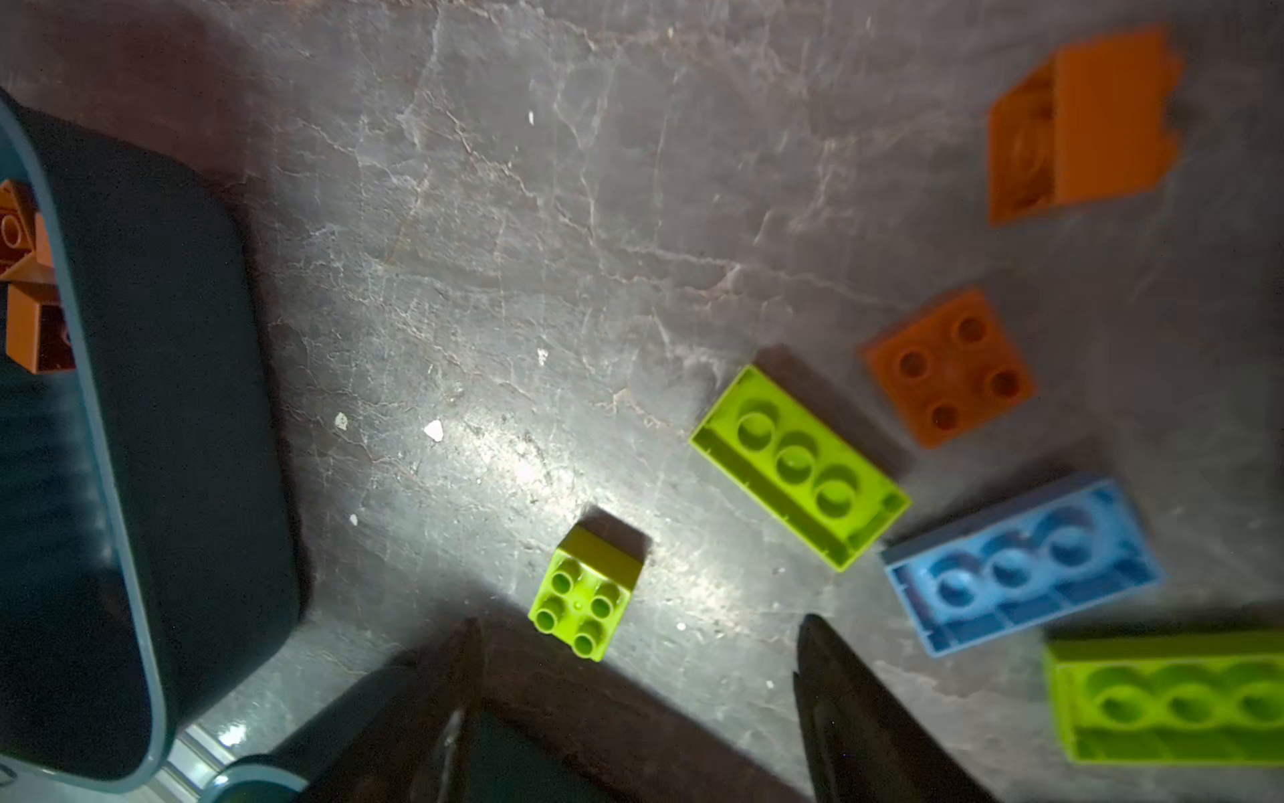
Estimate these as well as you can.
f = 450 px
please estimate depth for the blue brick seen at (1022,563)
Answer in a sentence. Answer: It's 5.4 inches away.
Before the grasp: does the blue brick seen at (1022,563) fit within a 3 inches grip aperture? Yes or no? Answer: yes
